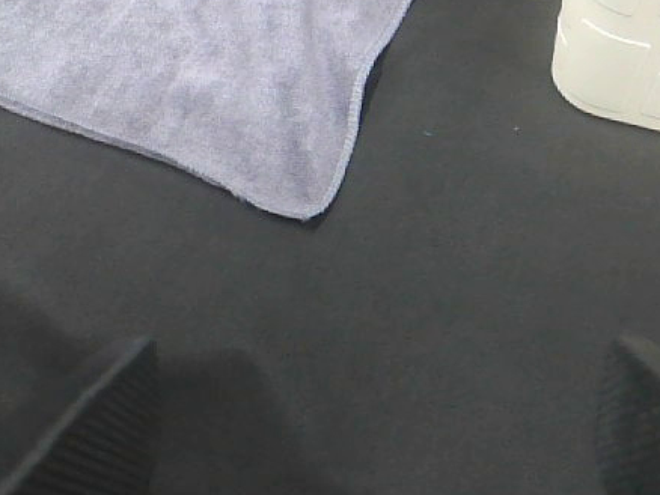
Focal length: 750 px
Prompt: Need depth of the spot at pixel (302, 230) from the camera.
A. 57 cm
B. 26 cm
C. 38 cm
Response: C

Prompt: Identify whichever of the spot at pixel (357, 322) and the spot at pixel (216, 45) lies farther from the camera.
A. the spot at pixel (357, 322)
B. the spot at pixel (216, 45)
Response: B

Prompt: Need depth of the spot at pixel (336, 313) from the camera.
A. 67 cm
B. 36 cm
Response: B

Prompt: Judge whether the spot at pixel (629, 307) lies more than 20 cm away from the camera.
A. Yes
B. No
Response: A

Prompt: If you stretched a string from the spot at pixel (216, 45) straight to the spot at pixel (302, 230), how long would it be?
A. 14 cm
B. 22 cm
Response: A

